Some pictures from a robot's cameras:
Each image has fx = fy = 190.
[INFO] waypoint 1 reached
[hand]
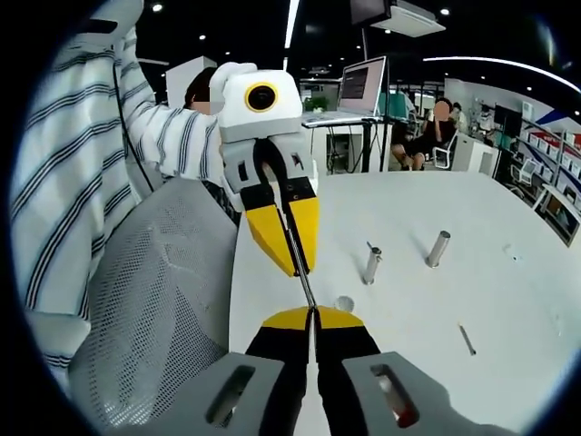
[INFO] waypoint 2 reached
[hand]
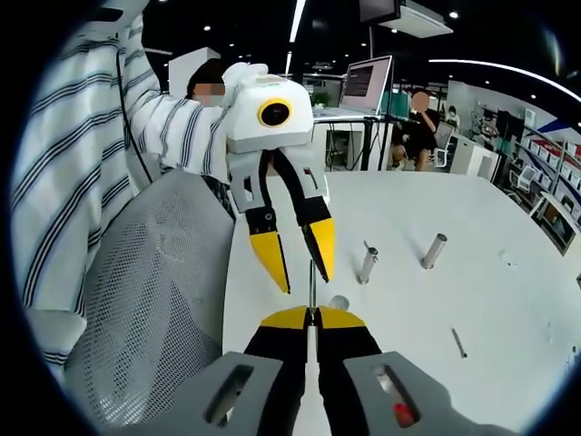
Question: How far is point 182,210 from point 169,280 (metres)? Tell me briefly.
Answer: Just about 0.12 m.

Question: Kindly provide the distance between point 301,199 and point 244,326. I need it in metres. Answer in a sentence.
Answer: That's roughly 0.17 m.

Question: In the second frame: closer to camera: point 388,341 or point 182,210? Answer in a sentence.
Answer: It's point 388,341.

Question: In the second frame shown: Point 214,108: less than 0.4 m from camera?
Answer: Yes.

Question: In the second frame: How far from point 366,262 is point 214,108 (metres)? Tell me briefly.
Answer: approx 0.29 m

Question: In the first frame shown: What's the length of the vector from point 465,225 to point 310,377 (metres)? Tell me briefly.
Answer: 0.45 m

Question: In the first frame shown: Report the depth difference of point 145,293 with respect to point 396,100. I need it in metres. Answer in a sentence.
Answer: That's about -1.24 m.

